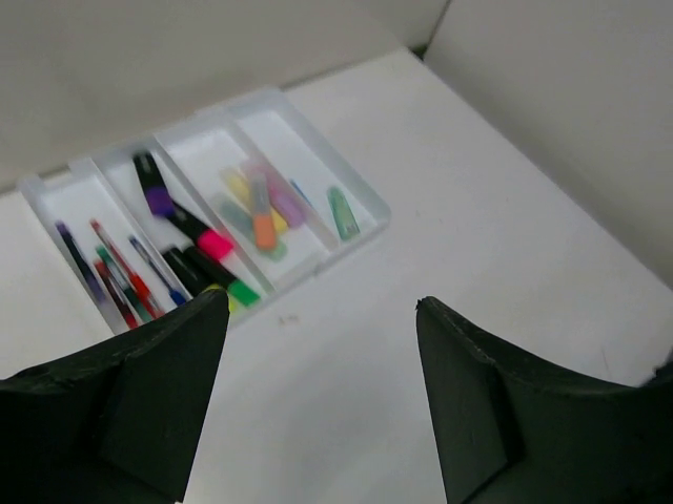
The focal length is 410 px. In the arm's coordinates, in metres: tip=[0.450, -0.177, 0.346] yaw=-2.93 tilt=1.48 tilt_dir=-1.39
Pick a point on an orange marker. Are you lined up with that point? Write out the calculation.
Orange marker: pixel (260, 207)
Spot straight below the gripper: (252, 446)
Offset right in the picture ≈ -0.025 m
Offset up in the picture ≈ 0.260 m
Picture right, in the arm's axes = (cos(yaw), sin(yaw)) = (cos(-2.93), sin(-2.93)) = (-0.978, -0.210)
Picture up, in the arm's axes = (-sin(yaw), cos(yaw)) = (0.210, -0.978)
Move = offset right × picture right + offset up × picture up = -0.025 × (-0.978, -0.210) + 0.260 × (0.210, -0.978) = (0.079, -0.249) m
Goal = tip + move = (0.450, -0.177) + (0.079, -0.249) = (0.529, -0.426) m
Distance to move = √(0.079² + (-0.249)²) = 0.261 m
Lined up (within 0.02 m)? 0.261 ≥ 0.02, so no
